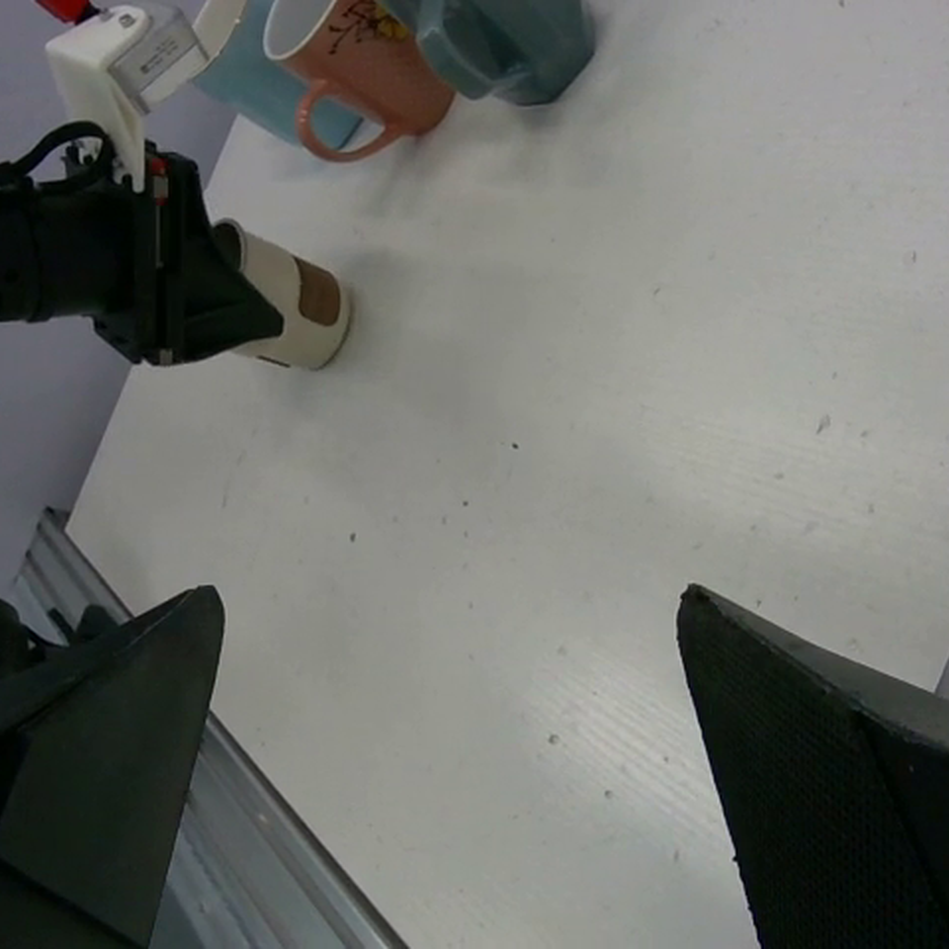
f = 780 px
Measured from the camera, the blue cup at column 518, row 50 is 38.8 centimeters away.
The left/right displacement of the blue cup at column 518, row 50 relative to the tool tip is 3.4 centimeters right.
